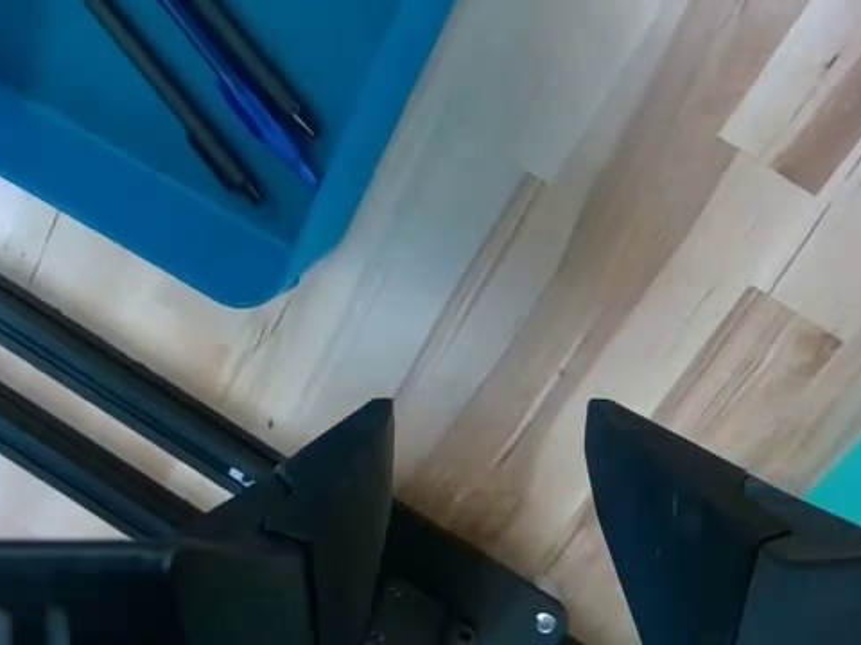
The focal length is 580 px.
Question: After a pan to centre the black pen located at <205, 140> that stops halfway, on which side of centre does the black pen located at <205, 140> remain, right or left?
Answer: left

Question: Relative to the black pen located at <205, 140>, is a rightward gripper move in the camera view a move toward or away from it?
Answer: away from

